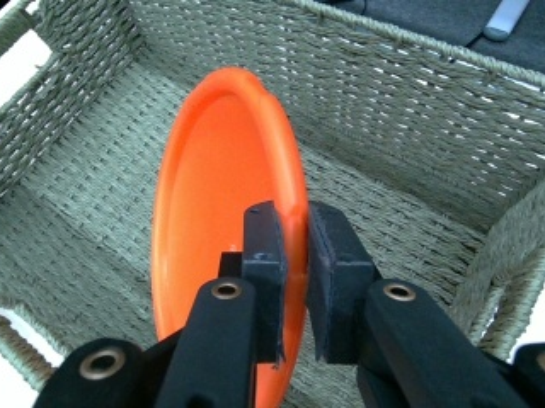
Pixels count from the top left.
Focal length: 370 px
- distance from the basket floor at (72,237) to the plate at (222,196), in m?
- 0.193 m
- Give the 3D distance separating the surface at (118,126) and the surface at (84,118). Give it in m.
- 0.041 m
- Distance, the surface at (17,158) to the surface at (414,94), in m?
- 0.339 m
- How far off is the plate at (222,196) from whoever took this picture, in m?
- 0.200 m
